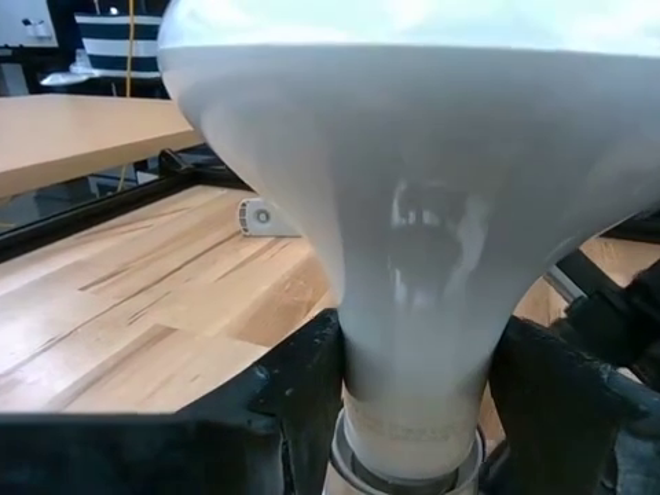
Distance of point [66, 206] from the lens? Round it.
Around 49 centimetres
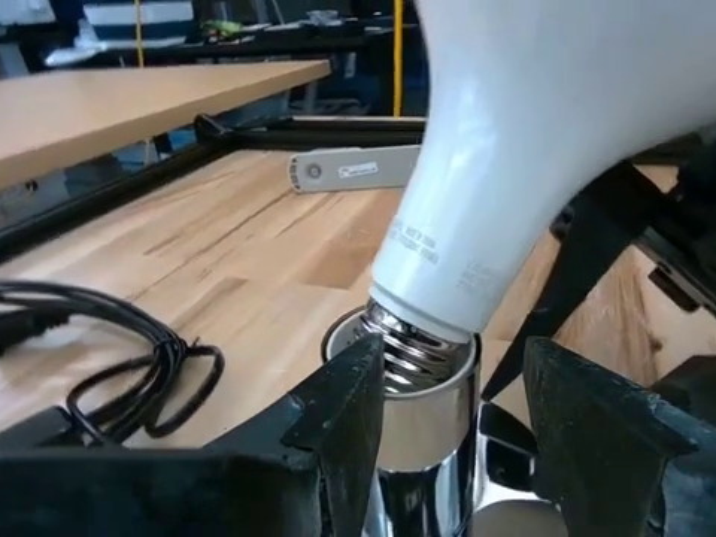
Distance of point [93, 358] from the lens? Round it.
Around 25 centimetres
